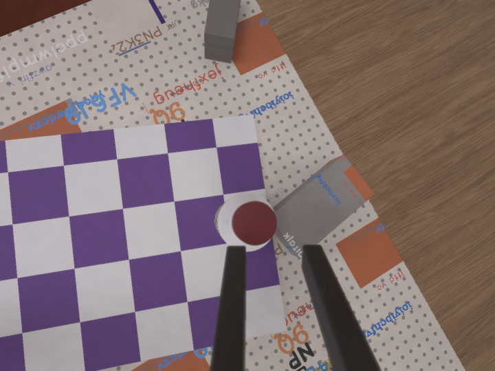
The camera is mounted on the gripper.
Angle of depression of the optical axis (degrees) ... 81
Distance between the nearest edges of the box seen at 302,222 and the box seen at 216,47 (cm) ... 16
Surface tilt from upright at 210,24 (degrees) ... 90
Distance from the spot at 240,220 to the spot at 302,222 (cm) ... 12
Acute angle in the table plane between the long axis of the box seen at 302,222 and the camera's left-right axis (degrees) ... 39
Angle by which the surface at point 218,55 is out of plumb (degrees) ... 0
